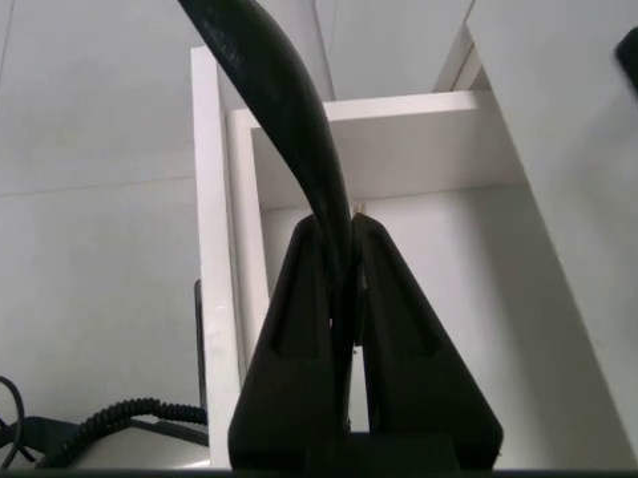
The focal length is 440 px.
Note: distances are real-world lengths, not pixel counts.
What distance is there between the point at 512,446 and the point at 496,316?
0.11 m

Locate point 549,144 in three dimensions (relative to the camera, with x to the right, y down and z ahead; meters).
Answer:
(0.127, -0.052, 0.240)

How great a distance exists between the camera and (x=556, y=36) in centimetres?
22.5

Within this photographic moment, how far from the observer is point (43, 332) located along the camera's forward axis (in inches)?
28.68

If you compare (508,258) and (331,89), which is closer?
(508,258)

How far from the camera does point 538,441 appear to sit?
36.4cm

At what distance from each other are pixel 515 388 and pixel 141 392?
22.47 inches

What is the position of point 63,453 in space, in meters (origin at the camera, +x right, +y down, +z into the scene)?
(-0.279, 0.234, 0.457)

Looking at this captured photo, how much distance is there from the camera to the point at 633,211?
0.627 ft

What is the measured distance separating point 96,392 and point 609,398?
70.3cm

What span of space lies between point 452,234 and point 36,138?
34.45 inches

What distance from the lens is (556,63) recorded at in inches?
8.97

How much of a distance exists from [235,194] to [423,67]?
0.726ft

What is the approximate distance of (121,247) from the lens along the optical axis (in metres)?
0.79

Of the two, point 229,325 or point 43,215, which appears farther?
point 43,215

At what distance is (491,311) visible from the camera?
1.327ft

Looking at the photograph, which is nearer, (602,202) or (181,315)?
(602,202)

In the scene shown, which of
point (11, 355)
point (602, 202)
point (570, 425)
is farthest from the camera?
point (11, 355)

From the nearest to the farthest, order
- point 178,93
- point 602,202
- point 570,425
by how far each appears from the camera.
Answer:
point 602,202 → point 570,425 → point 178,93

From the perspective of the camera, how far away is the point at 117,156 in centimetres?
85.8

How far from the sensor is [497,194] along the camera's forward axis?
0.45 m

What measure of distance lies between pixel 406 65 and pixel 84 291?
2.162 feet

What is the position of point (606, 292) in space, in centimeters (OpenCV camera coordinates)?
(13.9, 2.6, 21.0)
